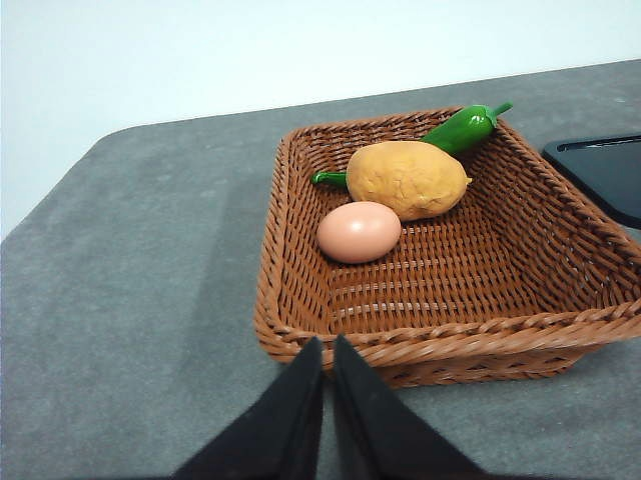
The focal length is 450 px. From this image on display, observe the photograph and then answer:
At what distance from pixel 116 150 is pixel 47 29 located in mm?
186

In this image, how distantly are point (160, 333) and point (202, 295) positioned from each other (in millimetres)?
41

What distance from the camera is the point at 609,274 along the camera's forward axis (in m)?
0.236

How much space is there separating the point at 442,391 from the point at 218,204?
294 millimetres

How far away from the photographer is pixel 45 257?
401mm

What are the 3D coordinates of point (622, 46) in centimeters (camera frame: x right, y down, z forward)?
(47.0, -31.1, 72.7)

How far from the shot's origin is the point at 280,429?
79 mm

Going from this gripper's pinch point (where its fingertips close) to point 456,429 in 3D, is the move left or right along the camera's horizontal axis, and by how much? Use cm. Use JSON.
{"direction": "right", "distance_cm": 6.2}

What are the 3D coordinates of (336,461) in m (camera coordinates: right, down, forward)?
(0.004, 0.105, 0.217)

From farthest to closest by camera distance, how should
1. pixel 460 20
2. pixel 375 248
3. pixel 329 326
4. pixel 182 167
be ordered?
pixel 460 20
pixel 182 167
pixel 375 248
pixel 329 326

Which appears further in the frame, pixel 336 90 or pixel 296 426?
pixel 336 90

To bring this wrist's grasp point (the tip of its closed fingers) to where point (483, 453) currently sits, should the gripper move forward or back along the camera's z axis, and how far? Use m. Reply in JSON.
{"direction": "forward", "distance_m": 0.090}

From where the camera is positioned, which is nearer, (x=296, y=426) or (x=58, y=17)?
(x=296, y=426)

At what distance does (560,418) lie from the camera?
0.736 ft

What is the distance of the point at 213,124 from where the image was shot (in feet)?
2.209

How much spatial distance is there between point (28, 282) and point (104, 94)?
39.6 cm

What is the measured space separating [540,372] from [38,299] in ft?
1.154

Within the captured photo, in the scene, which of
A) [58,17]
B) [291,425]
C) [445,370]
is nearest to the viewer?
[291,425]

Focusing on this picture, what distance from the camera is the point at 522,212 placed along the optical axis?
1.048 ft

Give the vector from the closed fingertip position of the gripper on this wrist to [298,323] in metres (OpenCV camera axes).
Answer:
(-0.017, 0.015, 0.121)

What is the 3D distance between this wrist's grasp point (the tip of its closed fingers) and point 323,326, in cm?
15.2

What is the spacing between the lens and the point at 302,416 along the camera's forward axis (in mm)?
86

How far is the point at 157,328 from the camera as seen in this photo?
0.309 meters

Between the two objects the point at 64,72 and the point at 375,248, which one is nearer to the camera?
the point at 375,248

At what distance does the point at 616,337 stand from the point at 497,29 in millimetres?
629

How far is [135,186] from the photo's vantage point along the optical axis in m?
0.510

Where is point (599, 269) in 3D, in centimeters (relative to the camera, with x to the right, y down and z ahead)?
(14.4, 1.5, 24.3)
